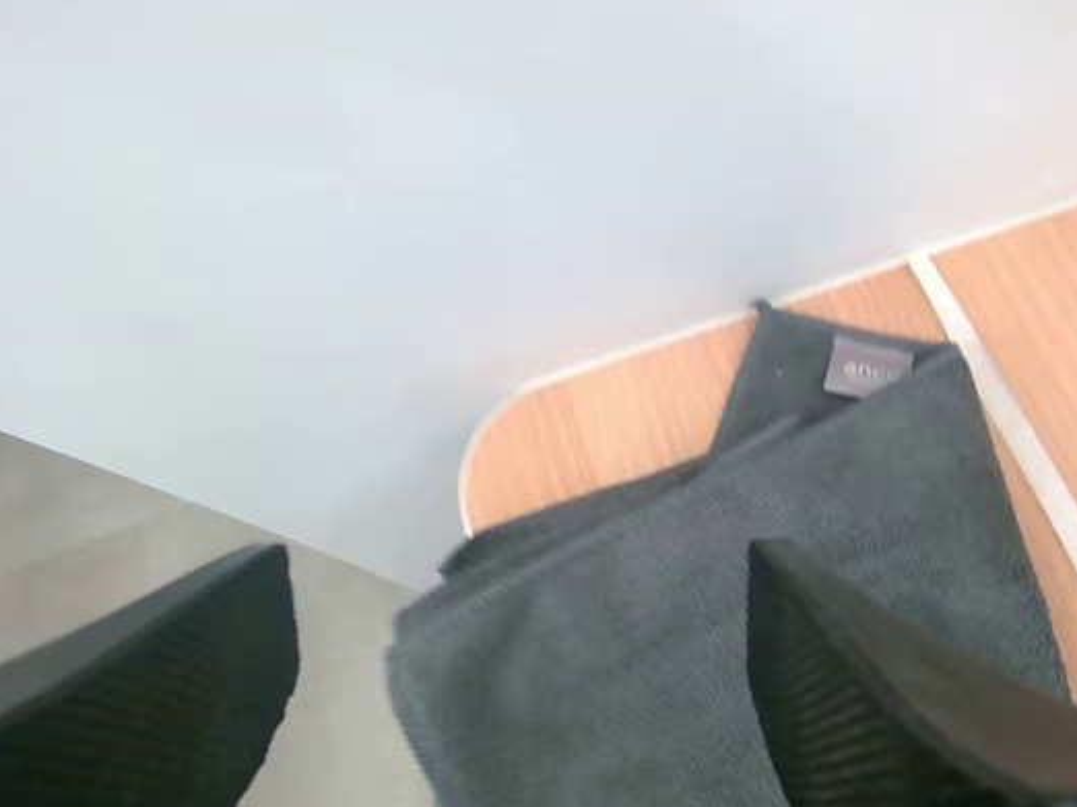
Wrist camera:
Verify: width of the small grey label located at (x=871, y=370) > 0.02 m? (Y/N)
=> Y
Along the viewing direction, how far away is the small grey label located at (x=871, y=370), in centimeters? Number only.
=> 35.6
